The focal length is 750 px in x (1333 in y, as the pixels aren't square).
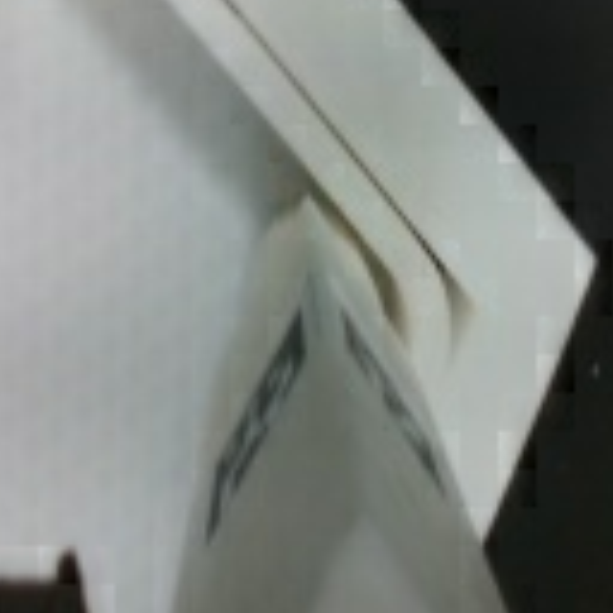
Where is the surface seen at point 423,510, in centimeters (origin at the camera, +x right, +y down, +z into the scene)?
(1.1, 1.1, 7.4)

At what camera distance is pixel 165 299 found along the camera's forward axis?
192mm

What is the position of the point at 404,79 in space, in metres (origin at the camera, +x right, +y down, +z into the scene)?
(0.021, -0.028, 0.162)

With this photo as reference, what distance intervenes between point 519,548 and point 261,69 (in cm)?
10.3

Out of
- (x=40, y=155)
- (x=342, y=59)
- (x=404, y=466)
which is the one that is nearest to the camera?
(x=404, y=466)

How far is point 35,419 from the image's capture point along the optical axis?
7.62 inches

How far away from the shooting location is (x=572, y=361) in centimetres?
19.9

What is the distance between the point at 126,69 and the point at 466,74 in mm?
84

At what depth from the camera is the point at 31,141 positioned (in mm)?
185

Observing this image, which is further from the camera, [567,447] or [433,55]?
[567,447]

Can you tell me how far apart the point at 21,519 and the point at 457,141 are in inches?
4.73

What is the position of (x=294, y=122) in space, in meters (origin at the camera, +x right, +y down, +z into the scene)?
(-0.003, -0.023, 0.163)

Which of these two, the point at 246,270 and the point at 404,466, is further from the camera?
the point at 246,270

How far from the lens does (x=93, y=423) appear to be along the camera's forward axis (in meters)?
0.20

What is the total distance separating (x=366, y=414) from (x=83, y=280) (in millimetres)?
130

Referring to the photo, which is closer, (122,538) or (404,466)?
(404,466)

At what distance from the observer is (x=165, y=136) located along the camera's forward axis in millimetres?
187

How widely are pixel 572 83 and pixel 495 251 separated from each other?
0.141 feet

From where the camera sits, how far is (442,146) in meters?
0.16

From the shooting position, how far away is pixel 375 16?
160mm

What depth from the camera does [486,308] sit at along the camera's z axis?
0.553ft

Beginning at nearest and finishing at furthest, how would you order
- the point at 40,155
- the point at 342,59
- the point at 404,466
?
1. the point at 404,466
2. the point at 342,59
3. the point at 40,155

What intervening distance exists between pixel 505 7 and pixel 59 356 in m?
0.12
